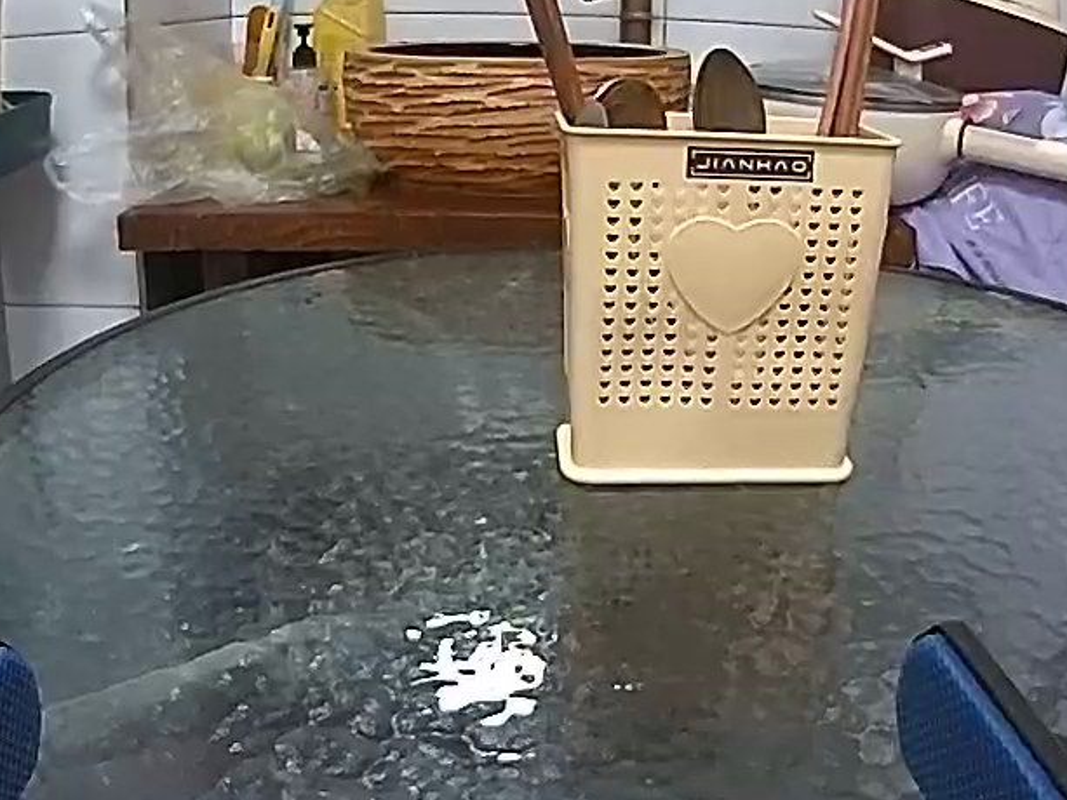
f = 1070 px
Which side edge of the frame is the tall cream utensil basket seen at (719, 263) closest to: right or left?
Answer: right
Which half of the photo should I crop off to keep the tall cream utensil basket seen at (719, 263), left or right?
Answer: left
